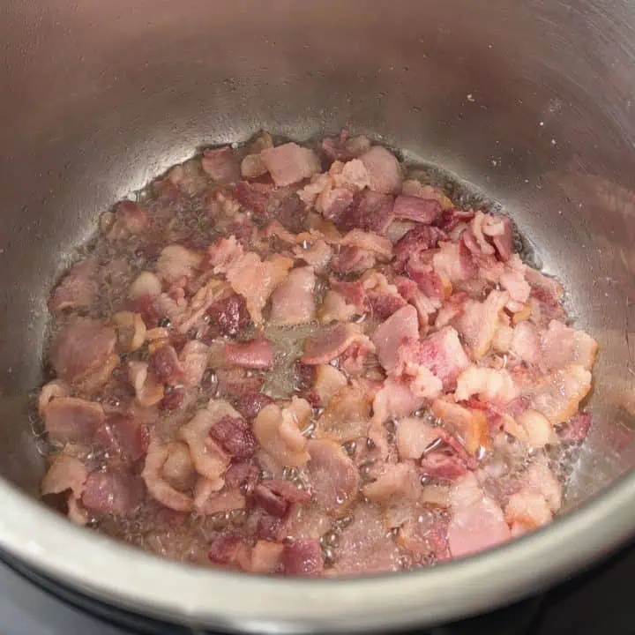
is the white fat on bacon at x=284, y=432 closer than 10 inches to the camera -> no
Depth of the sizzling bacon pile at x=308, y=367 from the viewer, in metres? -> It's roughly 0.393 metres from the lens.
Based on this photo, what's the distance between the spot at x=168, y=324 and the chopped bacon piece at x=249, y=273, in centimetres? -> Estimated: 3.5 centimetres.
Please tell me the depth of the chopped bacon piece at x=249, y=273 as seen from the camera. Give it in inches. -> Its depth is about 16.0 inches.
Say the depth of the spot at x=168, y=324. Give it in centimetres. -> About 40.3 centimetres.
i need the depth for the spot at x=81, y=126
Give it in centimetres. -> The depth is 41.0 centimetres.
